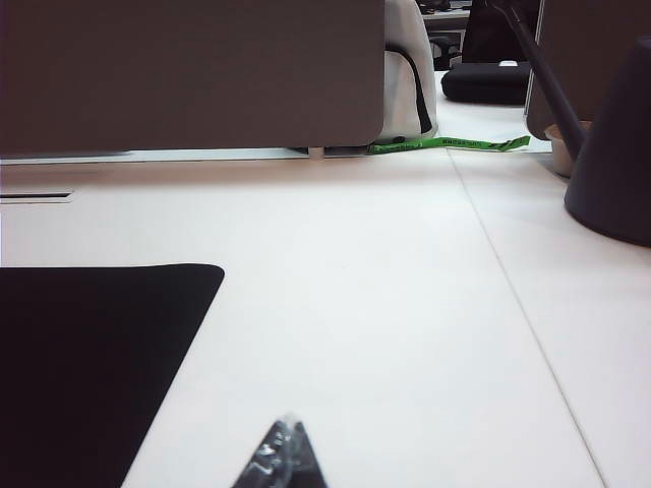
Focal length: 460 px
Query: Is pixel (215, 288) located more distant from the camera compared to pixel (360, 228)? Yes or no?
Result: No
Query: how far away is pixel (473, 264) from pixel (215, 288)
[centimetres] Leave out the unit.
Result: 23.5
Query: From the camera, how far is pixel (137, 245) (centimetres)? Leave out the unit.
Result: 48.7
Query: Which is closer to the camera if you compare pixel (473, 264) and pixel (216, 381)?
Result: pixel (216, 381)
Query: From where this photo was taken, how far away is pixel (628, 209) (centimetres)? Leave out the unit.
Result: 43.9
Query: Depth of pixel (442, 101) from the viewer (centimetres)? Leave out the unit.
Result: 100.2
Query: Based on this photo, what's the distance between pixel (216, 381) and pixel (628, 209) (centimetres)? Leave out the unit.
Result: 39.9
